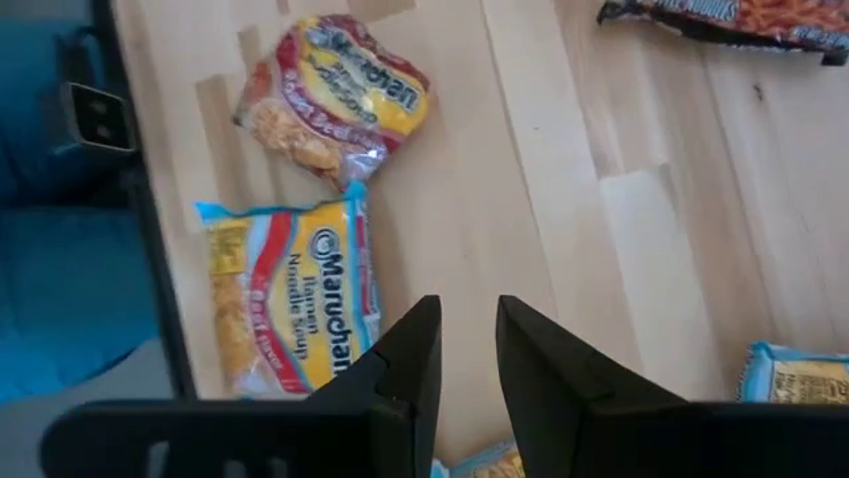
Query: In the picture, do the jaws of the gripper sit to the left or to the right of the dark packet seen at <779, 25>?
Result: Left.
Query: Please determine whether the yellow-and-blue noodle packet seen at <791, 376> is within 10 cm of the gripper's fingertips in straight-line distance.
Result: No.
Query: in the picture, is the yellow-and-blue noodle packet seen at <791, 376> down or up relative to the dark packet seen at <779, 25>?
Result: Down.
